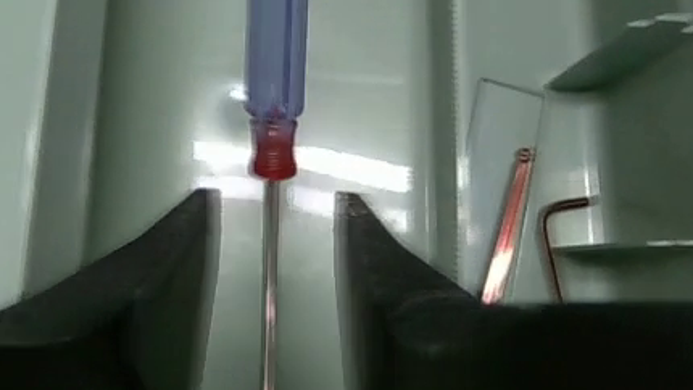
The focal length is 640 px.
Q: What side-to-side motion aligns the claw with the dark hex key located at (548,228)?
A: Right by 5.8 in
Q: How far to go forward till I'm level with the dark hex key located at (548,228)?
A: 4.4 in
